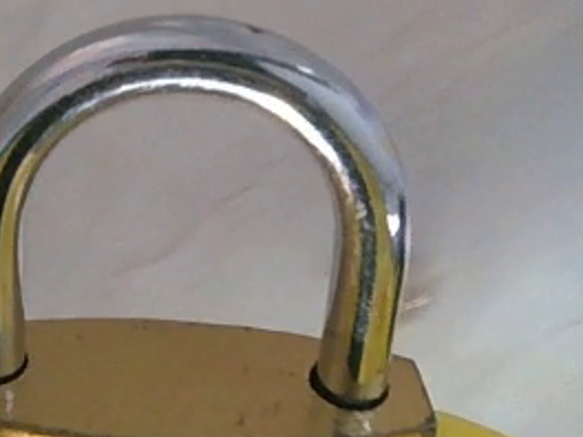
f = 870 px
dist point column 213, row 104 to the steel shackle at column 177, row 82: 17.8 centimetres.
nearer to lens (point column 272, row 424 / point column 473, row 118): Point column 272, row 424.
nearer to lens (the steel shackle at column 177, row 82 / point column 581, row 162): The steel shackle at column 177, row 82.
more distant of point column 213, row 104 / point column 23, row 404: Point column 213, row 104.
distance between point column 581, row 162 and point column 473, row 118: 9.6 centimetres.
